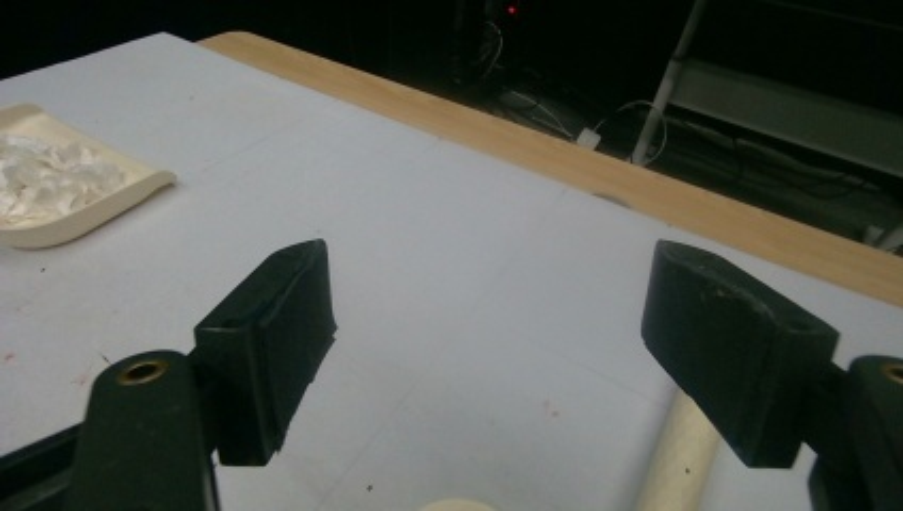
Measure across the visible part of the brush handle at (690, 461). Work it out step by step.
True size ≈ 2.5 cm
Edges: (656, 450), (710, 468)
Size in pixels = √((710 - 656)² + (468 - 450)²) = 57 px
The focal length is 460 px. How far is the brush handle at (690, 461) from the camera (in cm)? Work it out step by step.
Distance from the camera = focal length × true size / size in pixels = 460 × 2.5 / 57 = 20.2 cm
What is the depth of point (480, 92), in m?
1.83
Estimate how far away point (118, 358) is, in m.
0.24
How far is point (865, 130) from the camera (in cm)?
126.6
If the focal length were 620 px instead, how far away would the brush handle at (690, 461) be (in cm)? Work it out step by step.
Distance from the camera = focal length × true size / size in pixels = 620 × 2.5 / 57 = 27.2 cm
